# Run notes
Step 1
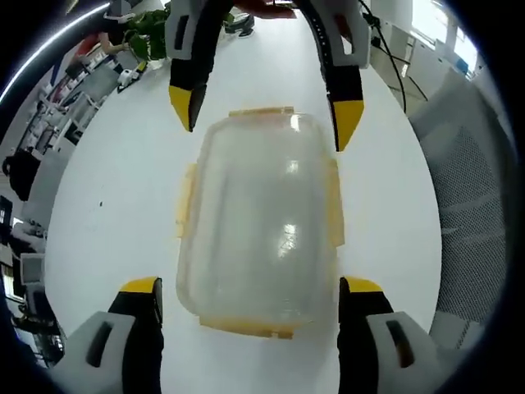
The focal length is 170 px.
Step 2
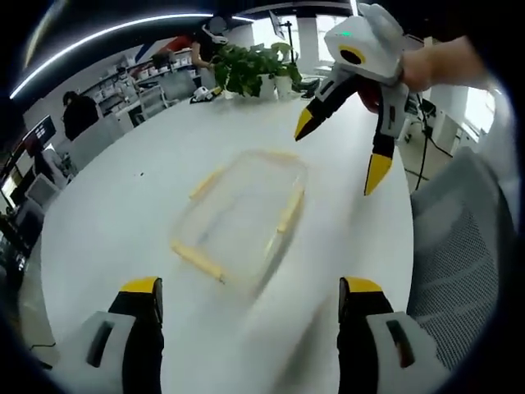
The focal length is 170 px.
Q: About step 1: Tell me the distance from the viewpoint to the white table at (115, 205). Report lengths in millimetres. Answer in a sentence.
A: I'd estimate 241 mm.
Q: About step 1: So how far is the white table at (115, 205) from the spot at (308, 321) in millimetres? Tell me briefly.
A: About 350 mm.
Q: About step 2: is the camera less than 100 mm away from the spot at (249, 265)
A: No
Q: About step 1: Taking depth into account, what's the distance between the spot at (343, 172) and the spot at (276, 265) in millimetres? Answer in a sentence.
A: My estimate is 133 mm.
